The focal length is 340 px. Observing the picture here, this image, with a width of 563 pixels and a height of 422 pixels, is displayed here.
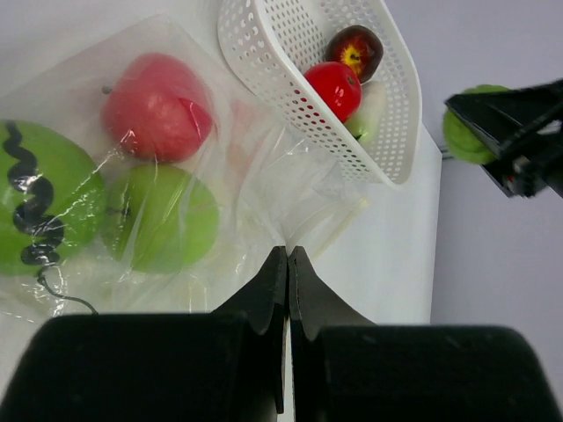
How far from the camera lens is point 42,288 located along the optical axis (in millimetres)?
218

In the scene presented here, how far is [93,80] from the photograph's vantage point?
10.11 inches

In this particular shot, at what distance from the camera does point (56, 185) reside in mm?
188

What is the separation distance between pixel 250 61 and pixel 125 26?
0.110 meters

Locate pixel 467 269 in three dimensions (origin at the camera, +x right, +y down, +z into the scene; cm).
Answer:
(41.7, 13.3, 78.4)

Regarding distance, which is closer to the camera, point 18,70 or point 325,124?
point 18,70

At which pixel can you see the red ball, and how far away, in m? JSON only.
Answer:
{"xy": [157, 105], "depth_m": 0.238}

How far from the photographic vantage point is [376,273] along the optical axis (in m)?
0.579

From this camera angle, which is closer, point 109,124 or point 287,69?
point 109,124

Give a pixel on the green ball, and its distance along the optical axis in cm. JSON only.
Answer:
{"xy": [163, 215], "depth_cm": 23.5}

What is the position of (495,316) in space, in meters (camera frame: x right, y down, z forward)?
(0.440, 0.221, 0.713)

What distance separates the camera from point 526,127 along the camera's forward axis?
278mm

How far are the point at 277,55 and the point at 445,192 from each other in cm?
73.2

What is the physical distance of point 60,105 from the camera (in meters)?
0.239

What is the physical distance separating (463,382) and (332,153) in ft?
1.350

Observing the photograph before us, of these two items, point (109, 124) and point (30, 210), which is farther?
point (109, 124)

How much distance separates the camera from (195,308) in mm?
317

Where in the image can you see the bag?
(263, 167)

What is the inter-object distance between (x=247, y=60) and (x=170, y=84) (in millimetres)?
110

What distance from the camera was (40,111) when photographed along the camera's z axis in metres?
0.229
